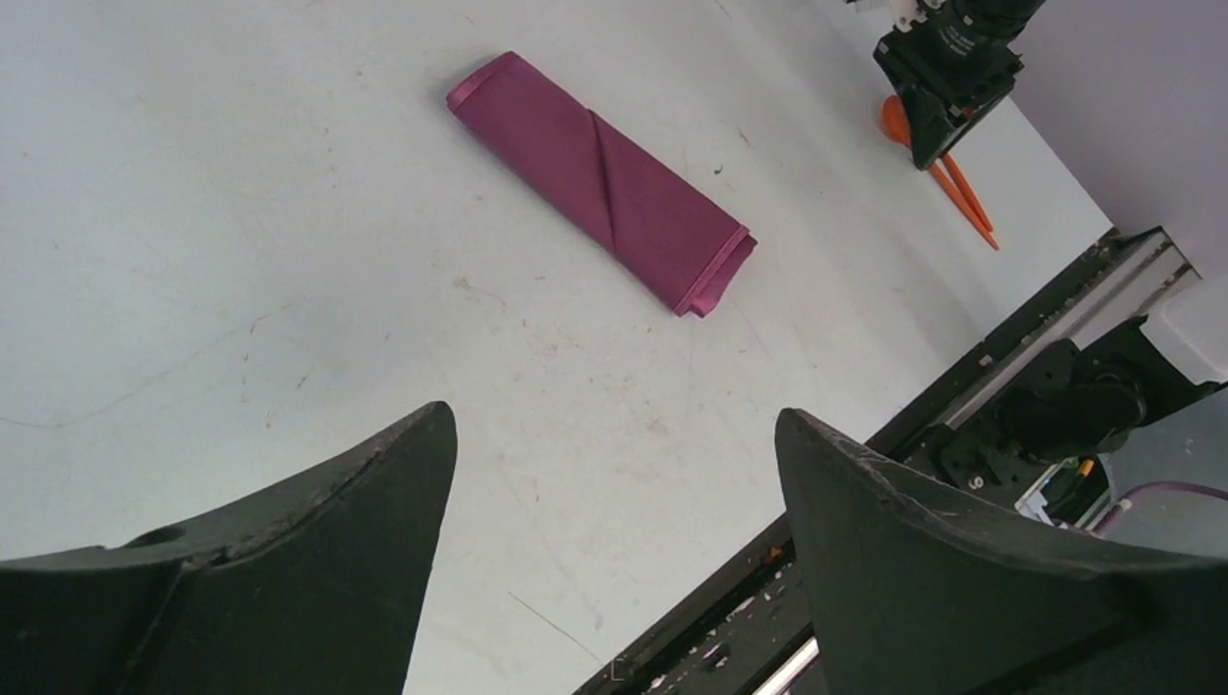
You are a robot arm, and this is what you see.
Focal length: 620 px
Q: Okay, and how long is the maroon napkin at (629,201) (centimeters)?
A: 25
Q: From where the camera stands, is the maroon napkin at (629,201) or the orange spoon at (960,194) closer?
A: maroon napkin
